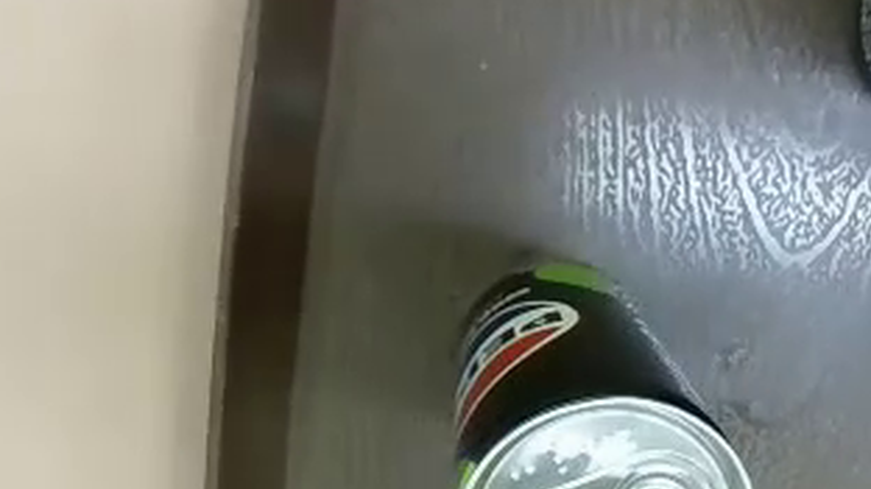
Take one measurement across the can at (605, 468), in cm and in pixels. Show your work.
True span: about 4.7 cm
Opposite edges: (462, 468), (743, 468)
Span in the image = 743 - 462 = 281 px
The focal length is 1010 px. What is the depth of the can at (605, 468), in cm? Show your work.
Distance from the camera = focal length * true span / span in the image = 1010 * 4.7 / 281 = 16.9 cm
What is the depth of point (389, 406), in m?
0.283
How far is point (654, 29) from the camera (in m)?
0.257
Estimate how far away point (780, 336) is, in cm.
28.2
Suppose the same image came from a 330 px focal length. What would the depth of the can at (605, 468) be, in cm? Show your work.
Distance from the camera = focal length * true span / span in the image = 330 * 4.7 / 281 = 5.5 cm
